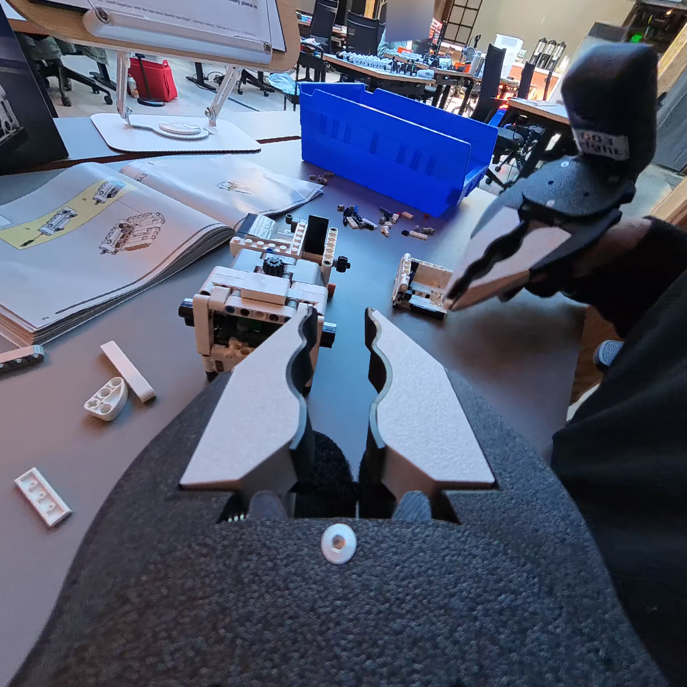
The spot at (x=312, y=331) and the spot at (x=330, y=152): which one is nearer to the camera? The spot at (x=312, y=331)
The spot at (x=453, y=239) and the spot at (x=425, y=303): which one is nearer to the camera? The spot at (x=425, y=303)
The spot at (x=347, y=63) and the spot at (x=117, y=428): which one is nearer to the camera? The spot at (x=117, y=428)
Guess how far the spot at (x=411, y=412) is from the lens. 8.1 cm
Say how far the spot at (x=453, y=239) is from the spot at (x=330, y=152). 25.1 cm
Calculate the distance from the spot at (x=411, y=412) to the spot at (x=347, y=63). 350.8 cm
